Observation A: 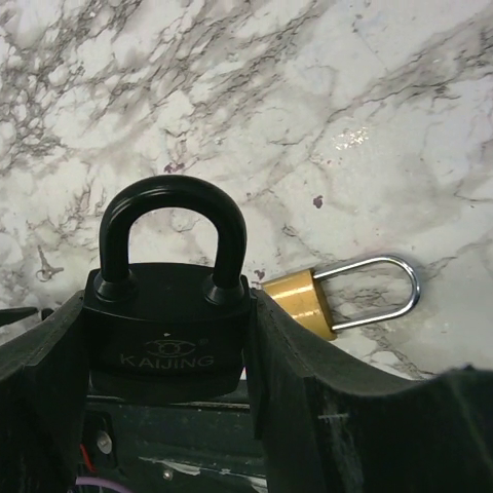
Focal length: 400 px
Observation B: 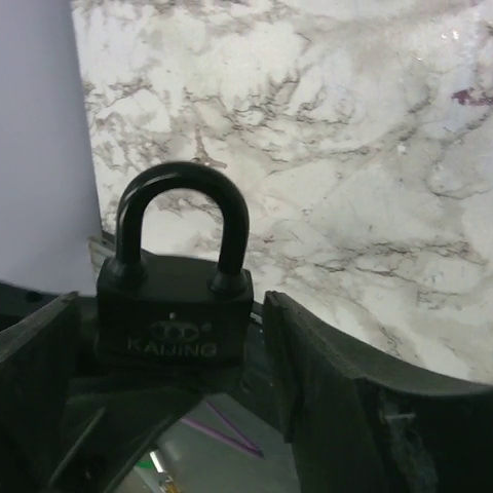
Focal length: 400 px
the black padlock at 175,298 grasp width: 47 mm.
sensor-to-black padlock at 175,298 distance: 127 mm.
